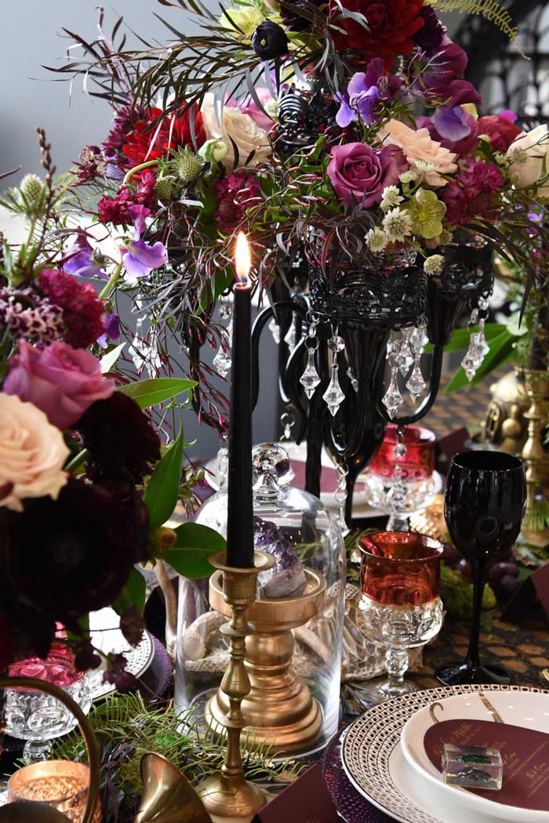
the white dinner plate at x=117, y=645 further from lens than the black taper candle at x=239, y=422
Yep
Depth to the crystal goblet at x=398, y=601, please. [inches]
49.7
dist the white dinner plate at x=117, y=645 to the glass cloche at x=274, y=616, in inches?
7.8
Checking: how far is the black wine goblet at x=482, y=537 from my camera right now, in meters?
1.339
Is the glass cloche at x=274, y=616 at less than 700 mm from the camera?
Nope
